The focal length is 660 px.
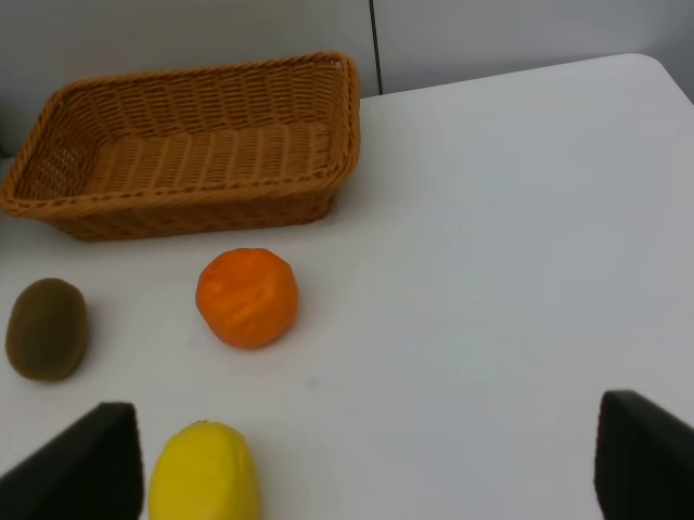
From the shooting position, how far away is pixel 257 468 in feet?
1.348

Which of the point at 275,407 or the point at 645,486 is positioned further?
the point at 275,407

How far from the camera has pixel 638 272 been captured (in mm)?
489

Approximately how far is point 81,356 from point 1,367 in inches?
2.47

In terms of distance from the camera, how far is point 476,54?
2.328 feet

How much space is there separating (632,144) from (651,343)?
0.221 meters

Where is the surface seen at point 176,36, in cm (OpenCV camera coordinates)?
(-17.7, -23.0, 68.1)

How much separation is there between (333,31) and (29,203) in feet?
1.128

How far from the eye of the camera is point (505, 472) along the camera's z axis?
0.395 metres

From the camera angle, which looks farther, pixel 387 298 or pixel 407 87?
pixel 407 87

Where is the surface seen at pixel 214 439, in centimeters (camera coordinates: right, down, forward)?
(-7.4, 9.8, 36.5)

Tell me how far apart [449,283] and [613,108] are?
271 millimetres

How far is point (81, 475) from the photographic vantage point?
104mm

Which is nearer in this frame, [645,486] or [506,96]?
[645,486]

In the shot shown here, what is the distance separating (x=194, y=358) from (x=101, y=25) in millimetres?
385

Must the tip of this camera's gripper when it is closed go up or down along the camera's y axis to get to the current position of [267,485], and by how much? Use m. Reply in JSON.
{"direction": "down", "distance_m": 0.107}

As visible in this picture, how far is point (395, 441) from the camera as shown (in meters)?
0.415

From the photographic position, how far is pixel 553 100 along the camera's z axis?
64.9 cm

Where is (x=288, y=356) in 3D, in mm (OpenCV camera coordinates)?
(-43, 68, 468)

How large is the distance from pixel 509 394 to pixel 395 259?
145 millimetres

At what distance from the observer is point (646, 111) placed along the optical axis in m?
0.623

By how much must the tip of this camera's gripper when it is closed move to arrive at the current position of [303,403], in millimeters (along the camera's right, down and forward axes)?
(-33, 65, 320)

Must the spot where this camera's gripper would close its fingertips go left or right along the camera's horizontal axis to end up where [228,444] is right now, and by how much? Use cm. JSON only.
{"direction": "left", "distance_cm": 6.9}

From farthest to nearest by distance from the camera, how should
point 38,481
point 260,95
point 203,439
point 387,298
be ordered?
point 260,95, point 387,298, point 203,439, point 38,481

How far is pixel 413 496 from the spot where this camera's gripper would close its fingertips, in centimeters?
29.3

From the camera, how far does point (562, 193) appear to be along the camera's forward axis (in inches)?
21.91

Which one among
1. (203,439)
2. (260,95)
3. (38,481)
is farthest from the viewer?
(260,95)
